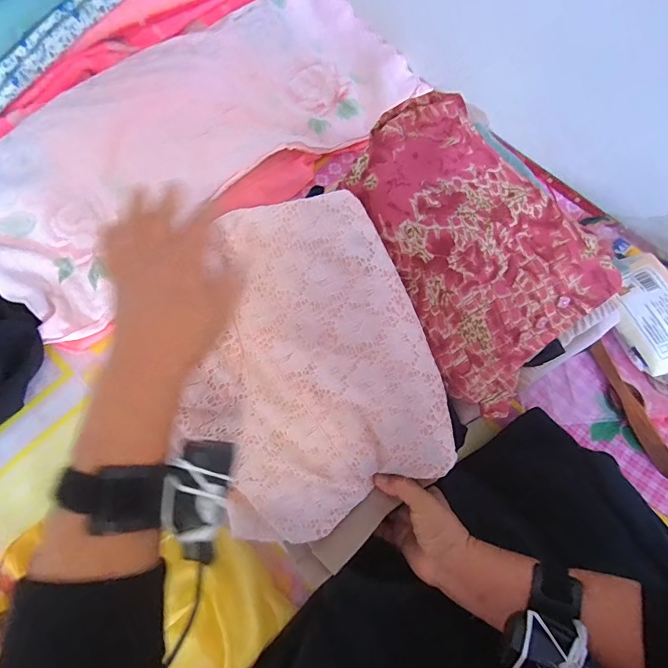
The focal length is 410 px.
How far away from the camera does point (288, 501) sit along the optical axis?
34.9cm

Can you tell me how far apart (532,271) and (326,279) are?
0.190 m

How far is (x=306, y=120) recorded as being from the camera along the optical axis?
0.618 meters

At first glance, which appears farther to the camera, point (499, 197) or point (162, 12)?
point (162, 12)

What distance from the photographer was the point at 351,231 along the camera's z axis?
0.377 metres

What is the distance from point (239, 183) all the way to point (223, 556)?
45.0 cm

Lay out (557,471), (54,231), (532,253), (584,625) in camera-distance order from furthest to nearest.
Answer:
(54,231) → (557,471) → (532,253) → (584,625)

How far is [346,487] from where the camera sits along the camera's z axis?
370 millimetres

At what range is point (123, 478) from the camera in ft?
0.762

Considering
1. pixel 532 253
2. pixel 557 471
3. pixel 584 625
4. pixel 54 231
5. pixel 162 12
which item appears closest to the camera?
pixel 584 625

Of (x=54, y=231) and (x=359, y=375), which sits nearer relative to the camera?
(x=359, y=375)

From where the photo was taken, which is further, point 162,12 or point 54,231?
point 162,12

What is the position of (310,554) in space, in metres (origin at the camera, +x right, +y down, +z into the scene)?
(-0.022, 0.203, 0.379)

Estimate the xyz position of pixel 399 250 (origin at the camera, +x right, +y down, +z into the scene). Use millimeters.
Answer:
(63, -81, 398)

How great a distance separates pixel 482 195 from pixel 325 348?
0.210m

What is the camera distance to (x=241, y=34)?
63.8 cm

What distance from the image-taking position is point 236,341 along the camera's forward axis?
380 mm

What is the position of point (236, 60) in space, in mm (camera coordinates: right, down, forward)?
(-148, -415, 623)

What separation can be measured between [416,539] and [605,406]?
31.7 centimetres

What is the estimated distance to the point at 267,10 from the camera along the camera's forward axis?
0.656 metres

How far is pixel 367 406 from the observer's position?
36.1cm

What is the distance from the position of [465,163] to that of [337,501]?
1.130ft

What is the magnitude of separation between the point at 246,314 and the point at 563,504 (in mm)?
372
